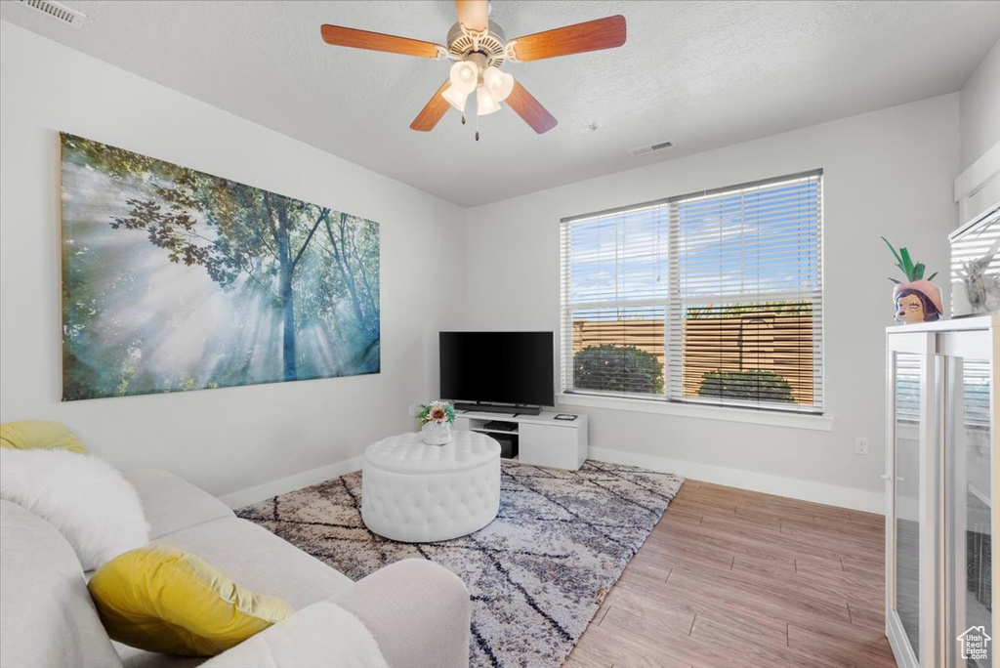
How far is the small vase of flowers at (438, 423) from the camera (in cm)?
263.3
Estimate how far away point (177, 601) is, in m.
0.753
